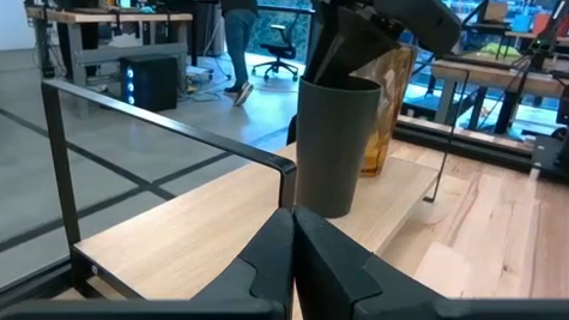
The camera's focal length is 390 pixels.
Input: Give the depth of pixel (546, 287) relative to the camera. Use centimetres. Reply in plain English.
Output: The range from the camera to pixel (546, 287) is 39.9 cm.
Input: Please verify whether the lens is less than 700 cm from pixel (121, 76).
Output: yes
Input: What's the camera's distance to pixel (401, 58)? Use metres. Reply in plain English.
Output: Seen from the camera, pixel (401, 58) lies at a depth of 0.431 m.
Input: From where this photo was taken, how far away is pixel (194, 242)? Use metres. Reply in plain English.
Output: The range from the camera to pixel (194, 242) is 0.323 m.
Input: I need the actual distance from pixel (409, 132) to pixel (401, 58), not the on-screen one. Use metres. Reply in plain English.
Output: The estimated distance from pixel (401, 58) to pixel (409, 132) is 0.374 m.
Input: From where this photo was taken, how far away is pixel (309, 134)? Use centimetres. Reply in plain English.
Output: Relative to the camera, pixel (309, 134) sits at a depth of 35.8 cm.
